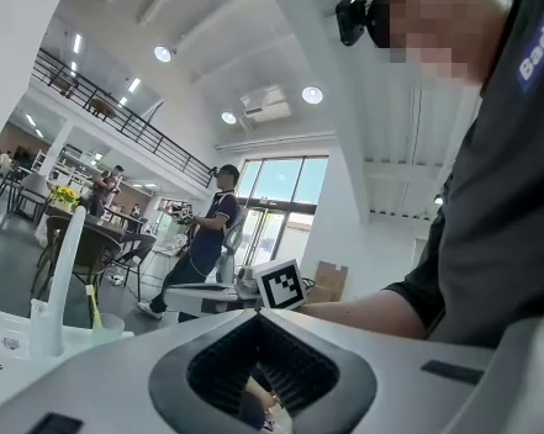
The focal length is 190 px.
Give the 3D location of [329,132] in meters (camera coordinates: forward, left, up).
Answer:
(4.891, -1.641, 2.347)

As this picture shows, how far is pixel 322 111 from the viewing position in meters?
4.99

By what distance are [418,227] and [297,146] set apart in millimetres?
4027

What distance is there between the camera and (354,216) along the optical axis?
4.24 meters

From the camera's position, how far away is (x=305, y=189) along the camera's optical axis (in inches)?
215.79

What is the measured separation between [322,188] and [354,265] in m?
2.15

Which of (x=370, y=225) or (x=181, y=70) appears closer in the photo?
(x=370, y=225)

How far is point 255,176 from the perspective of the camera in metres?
6.59

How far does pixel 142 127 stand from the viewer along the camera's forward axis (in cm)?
463.6

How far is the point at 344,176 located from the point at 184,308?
5043 millimetres

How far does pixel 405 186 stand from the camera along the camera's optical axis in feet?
8.74

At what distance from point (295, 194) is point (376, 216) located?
7.865 ft

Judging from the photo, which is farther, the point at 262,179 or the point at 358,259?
the point at 262,179

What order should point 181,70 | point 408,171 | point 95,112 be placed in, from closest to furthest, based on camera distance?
1. point 408,171
2. point 95,112
3. point 181,70

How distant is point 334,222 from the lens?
14.496ft

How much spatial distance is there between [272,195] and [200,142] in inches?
136.12

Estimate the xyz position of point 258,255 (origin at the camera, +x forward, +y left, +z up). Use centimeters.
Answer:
(547.0, 39.6, -116.1)

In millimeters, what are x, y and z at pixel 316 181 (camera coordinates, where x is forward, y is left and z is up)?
(5386, -1305, 1026)

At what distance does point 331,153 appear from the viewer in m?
5.15

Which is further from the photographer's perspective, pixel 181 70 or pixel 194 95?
pixel 194 95

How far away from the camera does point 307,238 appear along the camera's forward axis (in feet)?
16.14

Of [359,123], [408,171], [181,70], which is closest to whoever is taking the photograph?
[359,123]

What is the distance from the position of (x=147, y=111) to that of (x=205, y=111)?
2.17 m
